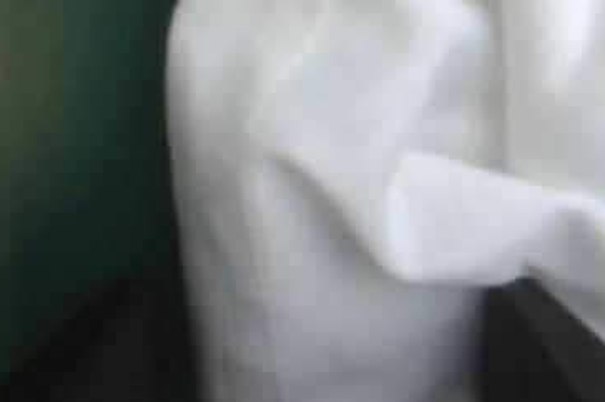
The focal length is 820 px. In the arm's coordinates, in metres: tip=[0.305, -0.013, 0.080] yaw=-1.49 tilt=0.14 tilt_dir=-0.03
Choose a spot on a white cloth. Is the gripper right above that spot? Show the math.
White cloth: at (552, 50)
Where the gripper would land: (333, 334)
Offset right in the image ~ 0.031 m
Offset up in the image ~ 0.041 m
Image right, in the arm's axes = (cos(yaw), sin(yaw)) = (cos(-1.49), sin(-1.49)) = (0.081, -0.997)
Image up, in the arm's axes = (-sin(yaw), cos(yaw)) = (0.997, 0.081)
Move = offset right * image right + offset up * image up = 0.031 * (0.081, -0.997) + 0.041 * (0.997, 0.081) = (0.043, -0.028) m
Goal = tip + move = (0.305, -0.013) + (0.043, -0.028) = (0.348, -0.041) m
Length of the move = sqrt(0.043**2 + (-0.028)**2) = 0.051 m
Lined up (within 0.02 m)? 0.051 >= 0.02, so no
